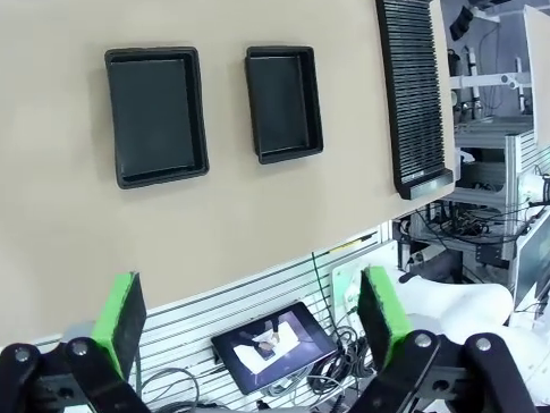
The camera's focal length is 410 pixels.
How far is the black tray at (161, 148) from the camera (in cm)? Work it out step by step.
Physical span ≈ 18.8 cm
Opposite edges: (151, 49), (163, 181)
Apparent span = √((163 − 151)² + (181 − 49)²) = 133 px
Depth = focal length × physical span / apparent span = 410 × 18.8 / 133 = 58.0 cm
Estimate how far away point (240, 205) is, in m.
0.670
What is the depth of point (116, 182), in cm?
56.2
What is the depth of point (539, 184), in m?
1.499
